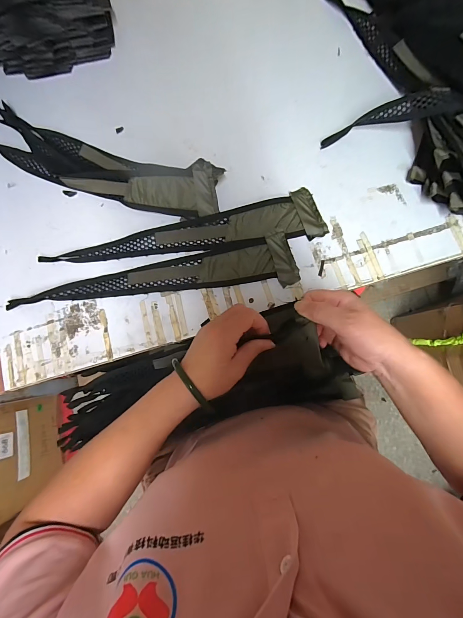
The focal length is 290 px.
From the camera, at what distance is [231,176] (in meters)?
0.518

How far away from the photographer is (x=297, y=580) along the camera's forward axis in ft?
0.573

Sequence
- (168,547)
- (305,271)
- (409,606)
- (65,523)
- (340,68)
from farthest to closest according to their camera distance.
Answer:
(340,68), (305,271), (65,523), (168,547), (409,606)

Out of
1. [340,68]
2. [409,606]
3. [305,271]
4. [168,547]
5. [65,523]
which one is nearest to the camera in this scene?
[409,606]

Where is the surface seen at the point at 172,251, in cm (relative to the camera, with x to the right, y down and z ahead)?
(-10.1, -9.9, 50.2)

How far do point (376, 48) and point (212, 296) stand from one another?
534mm

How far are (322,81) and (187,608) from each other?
2.365 feet

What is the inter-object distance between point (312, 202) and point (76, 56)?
0.546 meters

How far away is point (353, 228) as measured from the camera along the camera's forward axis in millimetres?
487

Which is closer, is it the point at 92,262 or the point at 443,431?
the point at 443,431

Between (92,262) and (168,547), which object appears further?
(92,262)

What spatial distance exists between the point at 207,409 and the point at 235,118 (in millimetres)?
515

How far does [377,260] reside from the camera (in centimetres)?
47.3

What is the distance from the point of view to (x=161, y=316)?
1.590 feet

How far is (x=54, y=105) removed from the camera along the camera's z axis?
1.848ft

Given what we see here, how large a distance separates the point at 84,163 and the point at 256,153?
306 millimetres

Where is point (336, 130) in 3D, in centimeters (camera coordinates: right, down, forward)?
(18.4, -31.0, 50.9)

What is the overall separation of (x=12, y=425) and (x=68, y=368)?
66.2 centimetres

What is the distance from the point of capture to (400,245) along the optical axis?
0.476 meters

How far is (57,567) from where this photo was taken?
9.23 inches

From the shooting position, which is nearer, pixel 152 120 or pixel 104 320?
pixel 104 320

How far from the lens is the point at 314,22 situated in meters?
0.558

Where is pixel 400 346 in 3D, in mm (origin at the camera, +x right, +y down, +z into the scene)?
(170, 37, 295)
